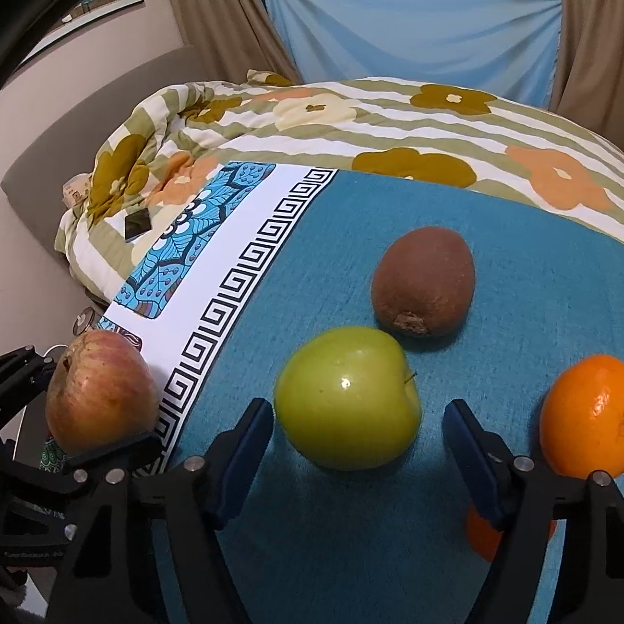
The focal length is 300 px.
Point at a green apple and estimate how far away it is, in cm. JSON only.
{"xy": [346, 402], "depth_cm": 8.8}
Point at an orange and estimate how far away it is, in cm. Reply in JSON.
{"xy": [594, 419], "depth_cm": 7.9}
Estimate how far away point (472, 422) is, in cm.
9.2
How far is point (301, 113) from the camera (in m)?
0.689
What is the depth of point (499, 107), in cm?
65.1
